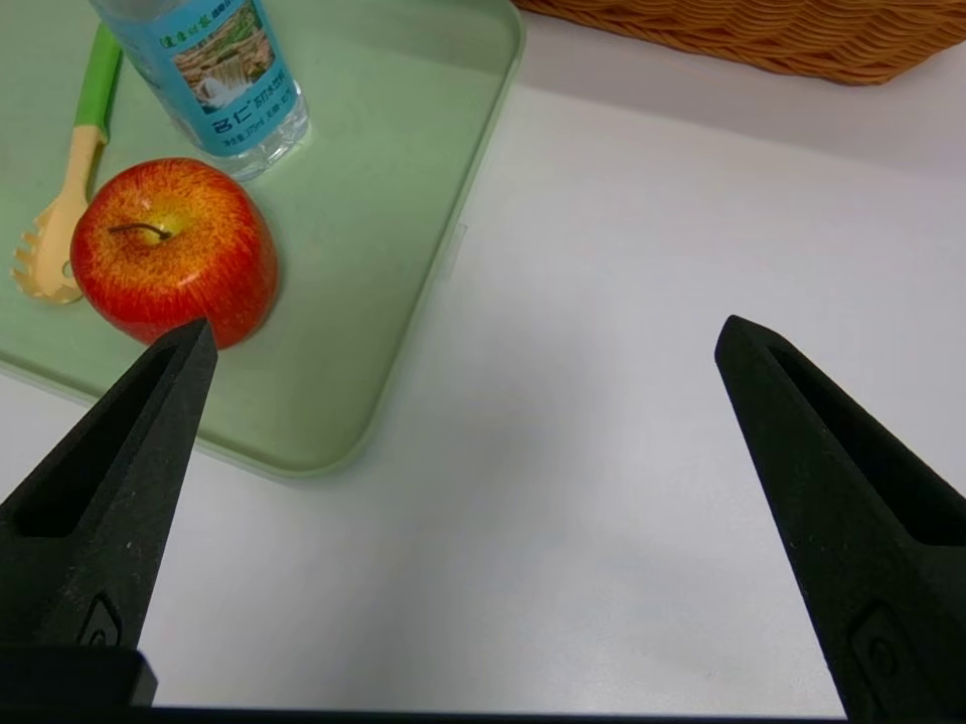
Operator: If the frame stays fixed, which way must the picture move to put the apple in the centre, left or right?
Robot: right
Operator: Splitting the image down the middle and listing items per half, on which half's list, right or left, does the bottle @ [198, 43] not appear?
Robot: right
